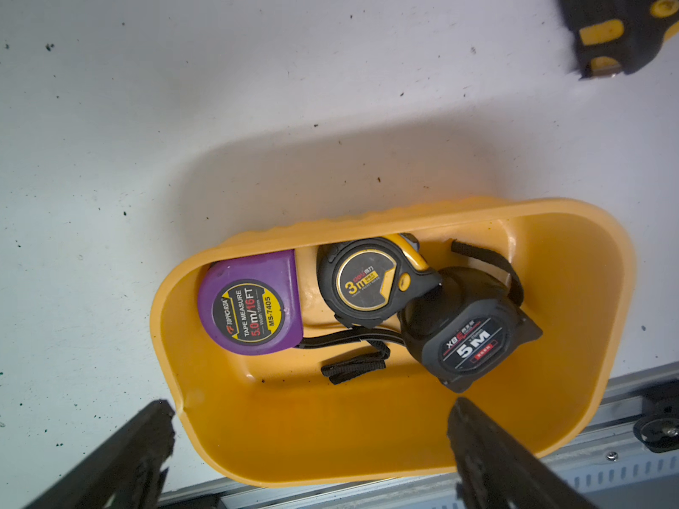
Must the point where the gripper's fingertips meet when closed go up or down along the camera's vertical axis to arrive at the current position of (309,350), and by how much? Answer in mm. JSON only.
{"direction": "down", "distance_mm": 23}

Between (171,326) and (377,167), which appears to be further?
(377,167)

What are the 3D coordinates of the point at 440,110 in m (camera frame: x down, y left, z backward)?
(-0.080, -0.059, -0.176)

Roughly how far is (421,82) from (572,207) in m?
0.098

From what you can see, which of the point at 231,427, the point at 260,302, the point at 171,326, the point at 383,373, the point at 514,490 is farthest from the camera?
the point at 383,373

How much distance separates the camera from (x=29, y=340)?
208mm

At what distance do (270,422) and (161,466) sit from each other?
0.151 meters

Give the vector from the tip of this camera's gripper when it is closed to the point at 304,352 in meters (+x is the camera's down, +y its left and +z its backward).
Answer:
(0.024, 0.019, -0.133)

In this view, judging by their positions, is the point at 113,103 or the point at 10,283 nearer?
the point at 113,103

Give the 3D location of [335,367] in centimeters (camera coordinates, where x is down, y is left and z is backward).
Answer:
(8.5, 0.5, -23.1)

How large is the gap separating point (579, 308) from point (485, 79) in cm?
13.5

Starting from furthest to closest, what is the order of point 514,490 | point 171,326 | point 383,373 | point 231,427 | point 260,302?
point 383,373 → point 231,427 → point 260,302 → point 171,326 → point 514,490

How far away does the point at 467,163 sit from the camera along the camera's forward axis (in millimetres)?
189

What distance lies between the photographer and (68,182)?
16.9 centimetres

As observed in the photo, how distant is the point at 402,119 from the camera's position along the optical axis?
176mm

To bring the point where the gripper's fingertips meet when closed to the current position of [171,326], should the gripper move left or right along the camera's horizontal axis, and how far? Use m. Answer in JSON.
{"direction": "left", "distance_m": 0.083}

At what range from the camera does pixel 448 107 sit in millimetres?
176

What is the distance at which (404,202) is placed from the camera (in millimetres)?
195

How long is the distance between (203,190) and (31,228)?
0.126 meters

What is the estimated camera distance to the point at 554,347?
199 mm

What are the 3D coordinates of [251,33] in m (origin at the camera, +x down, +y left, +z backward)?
(-0.114, 0.049, -0.152)

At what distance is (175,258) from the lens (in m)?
0.194

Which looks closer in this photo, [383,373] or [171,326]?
[171,326]

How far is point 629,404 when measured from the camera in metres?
0.281

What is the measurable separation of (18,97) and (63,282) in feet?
0.383

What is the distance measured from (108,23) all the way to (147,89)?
34 mm

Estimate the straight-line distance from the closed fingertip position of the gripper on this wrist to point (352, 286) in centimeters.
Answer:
8.5
